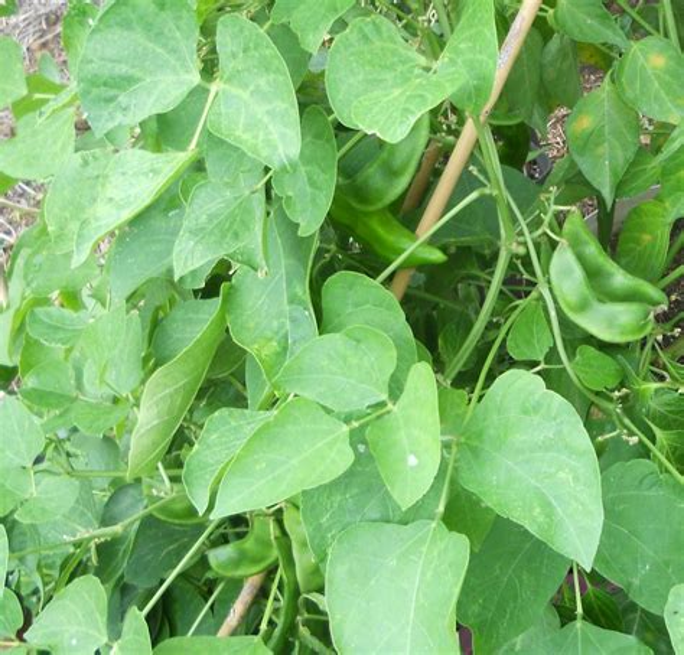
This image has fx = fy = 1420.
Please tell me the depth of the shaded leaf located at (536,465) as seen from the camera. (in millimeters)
Around 648 mm.
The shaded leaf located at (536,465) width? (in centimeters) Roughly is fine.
Around 6 cm.
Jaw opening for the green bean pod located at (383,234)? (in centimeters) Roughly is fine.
Around 2 cm.
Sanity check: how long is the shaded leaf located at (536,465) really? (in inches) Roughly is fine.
Around 4 in.
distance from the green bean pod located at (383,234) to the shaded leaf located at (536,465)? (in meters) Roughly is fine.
Around 0.18 m.
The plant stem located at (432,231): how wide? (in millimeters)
Around 3 mm.
